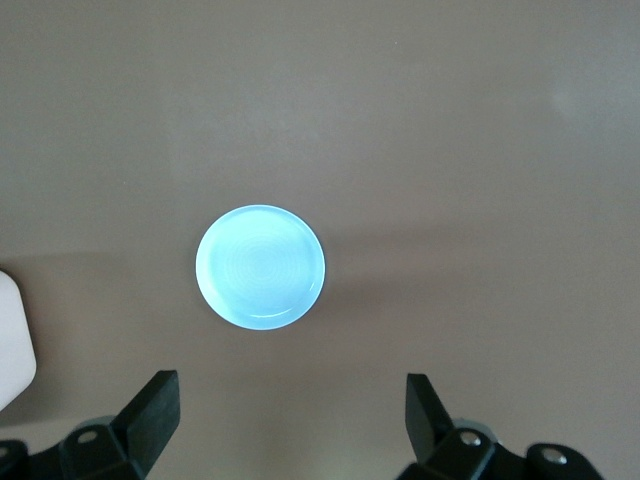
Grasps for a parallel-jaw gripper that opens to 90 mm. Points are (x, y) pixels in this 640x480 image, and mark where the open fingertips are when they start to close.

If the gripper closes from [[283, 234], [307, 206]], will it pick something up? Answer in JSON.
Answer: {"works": true}

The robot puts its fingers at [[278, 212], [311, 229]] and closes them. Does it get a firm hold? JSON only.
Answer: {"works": false, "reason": "too_narrow"}

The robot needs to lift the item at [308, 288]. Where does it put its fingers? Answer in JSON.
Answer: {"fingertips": [[213, 321], [236, 293]]}

